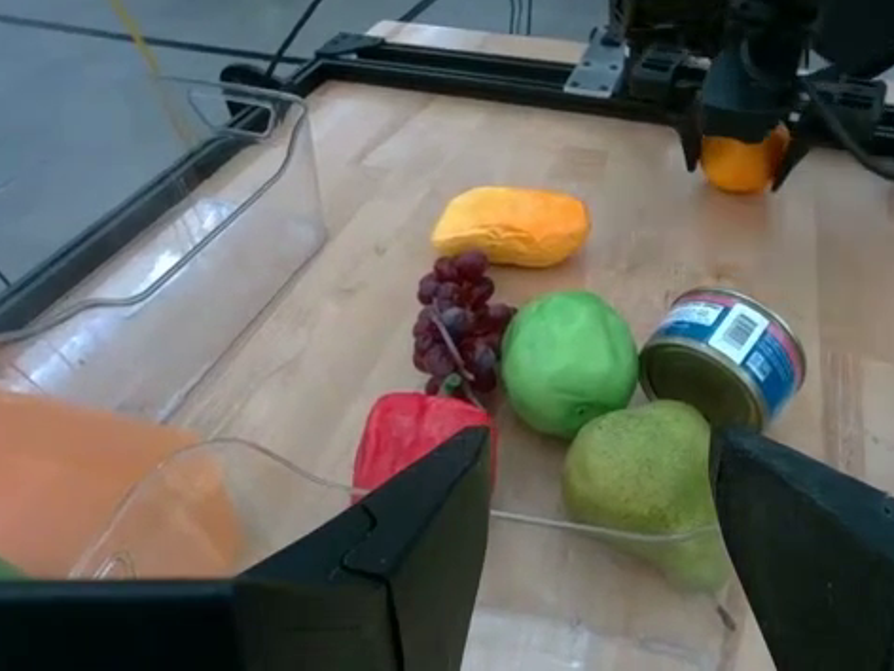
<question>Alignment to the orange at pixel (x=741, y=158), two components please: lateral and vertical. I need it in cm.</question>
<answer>right 15.1, up 2.2</answer>
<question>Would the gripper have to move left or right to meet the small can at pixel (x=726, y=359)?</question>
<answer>right</answer>
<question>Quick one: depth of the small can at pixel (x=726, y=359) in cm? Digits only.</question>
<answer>30.3</answer>
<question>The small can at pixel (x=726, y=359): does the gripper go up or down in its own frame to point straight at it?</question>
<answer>down</answer>
